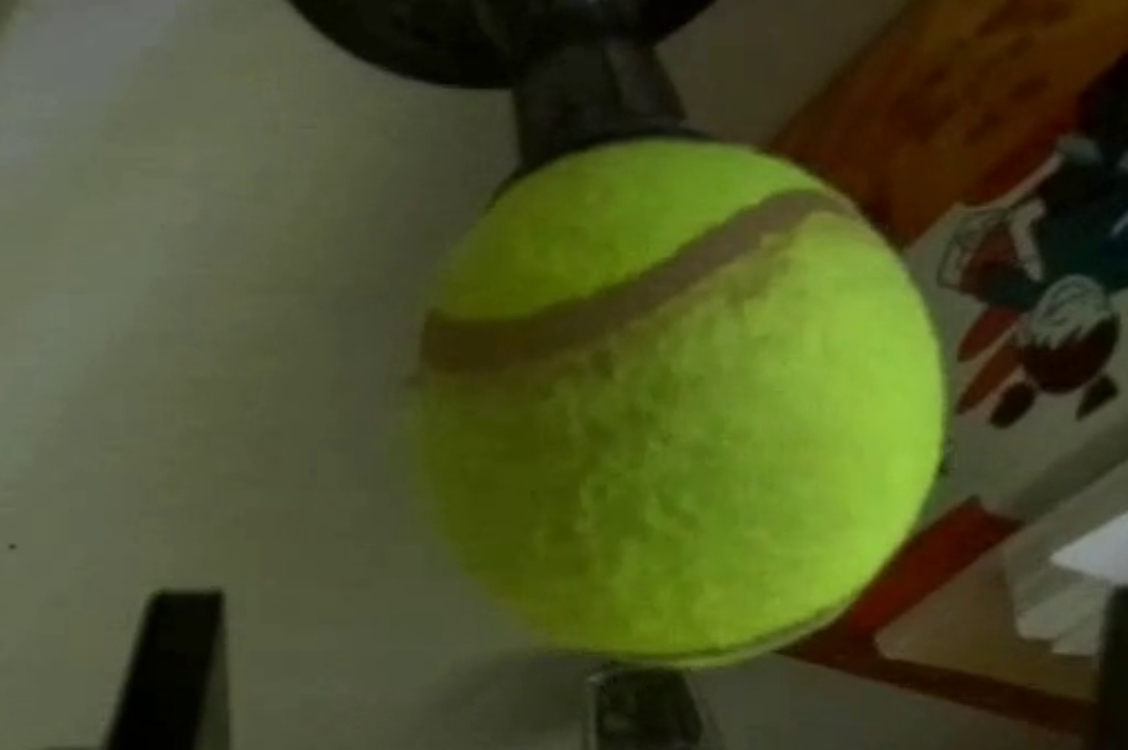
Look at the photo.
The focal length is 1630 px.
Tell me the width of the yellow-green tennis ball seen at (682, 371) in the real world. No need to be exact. ~2in
